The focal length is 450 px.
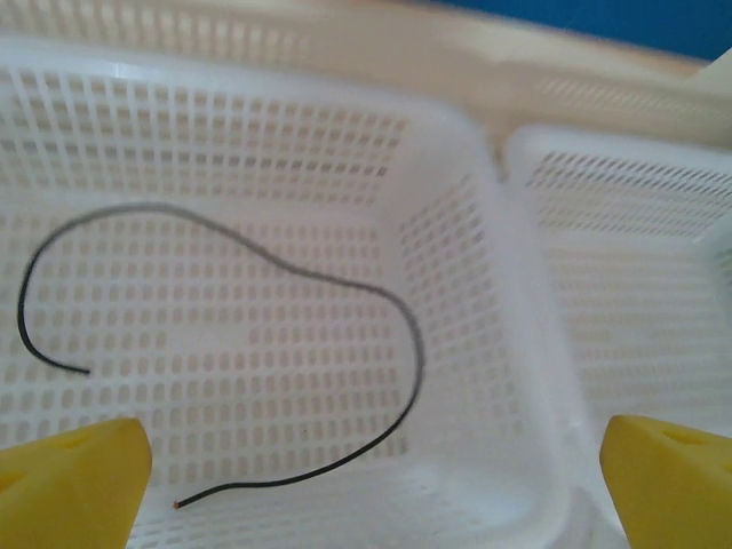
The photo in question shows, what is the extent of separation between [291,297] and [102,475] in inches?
9.29

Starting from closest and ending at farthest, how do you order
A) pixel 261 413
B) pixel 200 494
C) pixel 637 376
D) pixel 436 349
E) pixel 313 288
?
1. pixel 200 494
2. pixel 261 413
3. pixel 436 349
4. pixel 313 288
5. pixel 637 376

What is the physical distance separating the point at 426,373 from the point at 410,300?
0.06 metres

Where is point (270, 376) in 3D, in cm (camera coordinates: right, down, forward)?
(-6.2, 6.7, 29.2)

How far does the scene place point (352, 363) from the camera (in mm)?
312

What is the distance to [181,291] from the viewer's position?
294 millimetres

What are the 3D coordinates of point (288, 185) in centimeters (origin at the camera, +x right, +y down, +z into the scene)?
(-5.6, -6.3, 32.5)

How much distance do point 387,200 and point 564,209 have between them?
0.17m

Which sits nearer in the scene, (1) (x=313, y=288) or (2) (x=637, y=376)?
(1) (x=313, y=288)

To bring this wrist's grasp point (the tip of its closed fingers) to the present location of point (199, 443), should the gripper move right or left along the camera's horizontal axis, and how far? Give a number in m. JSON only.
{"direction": "left", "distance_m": 0.100}

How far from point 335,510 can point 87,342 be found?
0.17 m

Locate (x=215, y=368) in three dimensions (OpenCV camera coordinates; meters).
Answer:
(-0.095, 0.060, 0.283)

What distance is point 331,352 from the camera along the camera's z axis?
310mm

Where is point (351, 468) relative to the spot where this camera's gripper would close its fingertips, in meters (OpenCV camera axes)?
(-0.011, 0.089, 0.192)

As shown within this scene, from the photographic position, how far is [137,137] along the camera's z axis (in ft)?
0.89

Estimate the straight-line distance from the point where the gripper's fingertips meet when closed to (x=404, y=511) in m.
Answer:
0.17

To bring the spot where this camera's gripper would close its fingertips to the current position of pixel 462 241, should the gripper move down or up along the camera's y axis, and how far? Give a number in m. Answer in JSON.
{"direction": "up", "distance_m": 0.056}

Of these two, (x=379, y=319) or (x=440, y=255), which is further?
(x=379, y=319)

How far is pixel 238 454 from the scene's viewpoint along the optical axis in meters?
0.27

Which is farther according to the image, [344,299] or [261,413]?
[344,299]

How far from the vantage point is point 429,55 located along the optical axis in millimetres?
338

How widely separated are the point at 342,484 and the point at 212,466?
0.08 meters

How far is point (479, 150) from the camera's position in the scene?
294 millimetres

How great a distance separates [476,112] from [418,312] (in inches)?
7.96

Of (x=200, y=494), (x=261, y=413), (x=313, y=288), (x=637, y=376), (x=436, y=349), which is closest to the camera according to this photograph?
(x=200, y=494)

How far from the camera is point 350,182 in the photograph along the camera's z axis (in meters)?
0.33

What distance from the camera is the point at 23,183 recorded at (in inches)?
10.94
